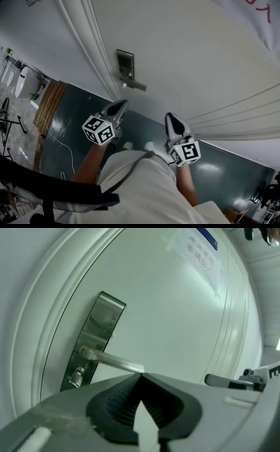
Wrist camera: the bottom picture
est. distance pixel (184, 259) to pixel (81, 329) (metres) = 0.412
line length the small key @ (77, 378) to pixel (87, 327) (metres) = 0.129
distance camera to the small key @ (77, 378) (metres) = 0.206
